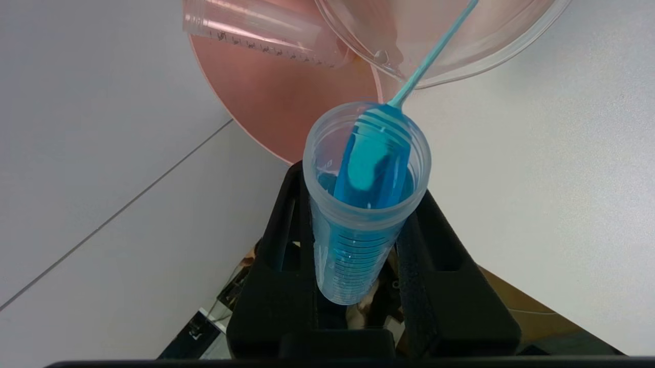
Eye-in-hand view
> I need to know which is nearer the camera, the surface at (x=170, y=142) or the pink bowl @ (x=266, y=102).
the pink bowl @ (x=266, y=102)
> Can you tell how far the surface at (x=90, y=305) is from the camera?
14.6 in
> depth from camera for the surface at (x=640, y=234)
8.7 in
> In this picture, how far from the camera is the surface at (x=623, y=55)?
6.5 in
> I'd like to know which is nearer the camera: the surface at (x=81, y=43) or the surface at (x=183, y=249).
the surface at (x=81, y=43)
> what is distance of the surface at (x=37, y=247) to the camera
11.0 in
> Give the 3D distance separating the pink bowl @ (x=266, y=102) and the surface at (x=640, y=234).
11.3 in
